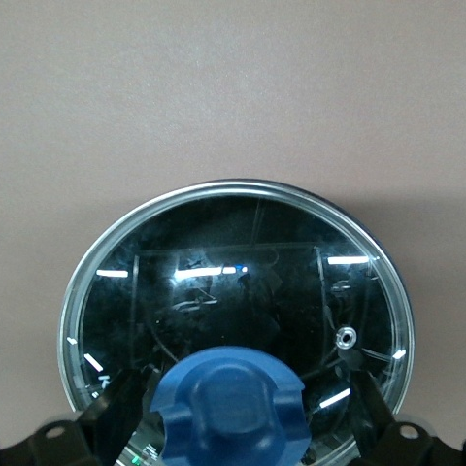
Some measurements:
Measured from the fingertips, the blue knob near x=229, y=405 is 24 mm away.
